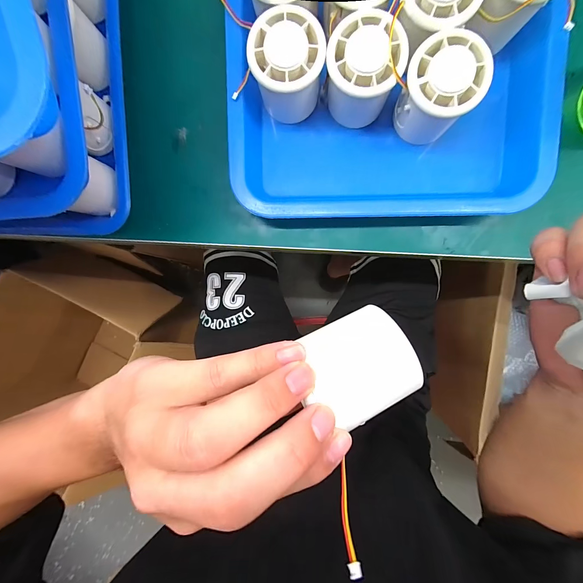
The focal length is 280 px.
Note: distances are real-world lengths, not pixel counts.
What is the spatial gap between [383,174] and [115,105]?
25.2 cm

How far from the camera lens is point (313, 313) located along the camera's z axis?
104.9 cm

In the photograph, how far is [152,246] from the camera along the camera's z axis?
0.637 metres

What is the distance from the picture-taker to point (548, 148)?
0.219m

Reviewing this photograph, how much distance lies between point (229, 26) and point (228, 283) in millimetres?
333

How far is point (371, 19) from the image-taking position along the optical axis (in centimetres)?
20.0

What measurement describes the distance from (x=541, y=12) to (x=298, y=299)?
0.883 m

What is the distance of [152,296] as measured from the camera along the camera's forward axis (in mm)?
728

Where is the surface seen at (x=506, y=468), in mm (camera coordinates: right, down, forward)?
(199, 165, 251)

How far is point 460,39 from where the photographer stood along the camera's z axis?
0.643 ft

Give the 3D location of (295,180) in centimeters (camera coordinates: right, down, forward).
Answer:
(0.4, -10.8, 27.5)

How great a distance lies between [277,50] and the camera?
204mm

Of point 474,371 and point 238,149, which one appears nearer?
point 238,149

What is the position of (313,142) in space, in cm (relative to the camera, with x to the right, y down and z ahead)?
(2.1, -14.2, 26.7)

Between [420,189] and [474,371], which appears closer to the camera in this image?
[420,189]

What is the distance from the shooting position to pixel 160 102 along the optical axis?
0.275 meters

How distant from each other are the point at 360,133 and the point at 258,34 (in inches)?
4.38

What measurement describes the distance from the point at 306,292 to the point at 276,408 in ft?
3.091

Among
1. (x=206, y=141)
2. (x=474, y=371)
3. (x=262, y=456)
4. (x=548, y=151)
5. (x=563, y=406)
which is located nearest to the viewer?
(x=262, y=456)

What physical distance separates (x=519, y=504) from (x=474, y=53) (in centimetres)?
37.7

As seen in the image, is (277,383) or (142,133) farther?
(142,133)

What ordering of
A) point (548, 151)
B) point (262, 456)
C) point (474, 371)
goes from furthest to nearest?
point (474, 371) > point (548, 151) > point (262, 456)

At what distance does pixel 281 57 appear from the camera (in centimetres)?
20.5
